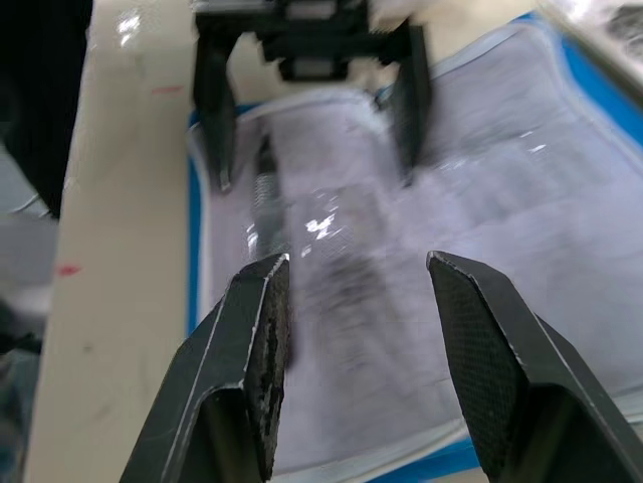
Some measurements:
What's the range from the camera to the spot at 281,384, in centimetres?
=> 7.7
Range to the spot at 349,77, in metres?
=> 0.202
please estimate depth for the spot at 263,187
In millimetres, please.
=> 160
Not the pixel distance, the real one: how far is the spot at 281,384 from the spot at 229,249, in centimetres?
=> 7.5
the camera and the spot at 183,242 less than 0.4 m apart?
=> yes
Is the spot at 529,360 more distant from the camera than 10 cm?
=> no
